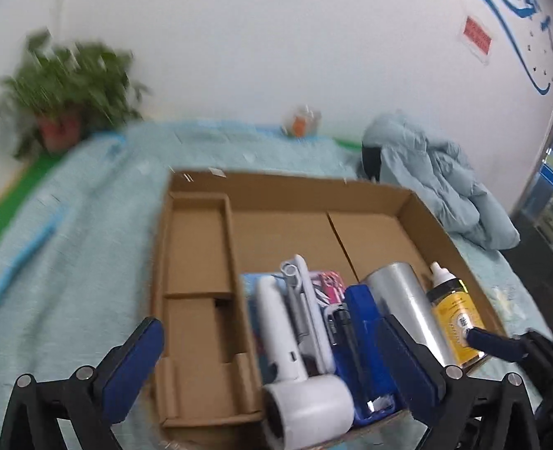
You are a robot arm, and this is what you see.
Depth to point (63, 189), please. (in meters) 0.365 m, roughly.
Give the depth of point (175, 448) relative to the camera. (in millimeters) Roughly 121 mm.
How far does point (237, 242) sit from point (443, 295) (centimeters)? ~30.7 cm
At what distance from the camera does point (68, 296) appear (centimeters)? Estimated at 25.2 cm.
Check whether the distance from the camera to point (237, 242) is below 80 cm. Yes.
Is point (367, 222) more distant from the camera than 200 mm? Yes.
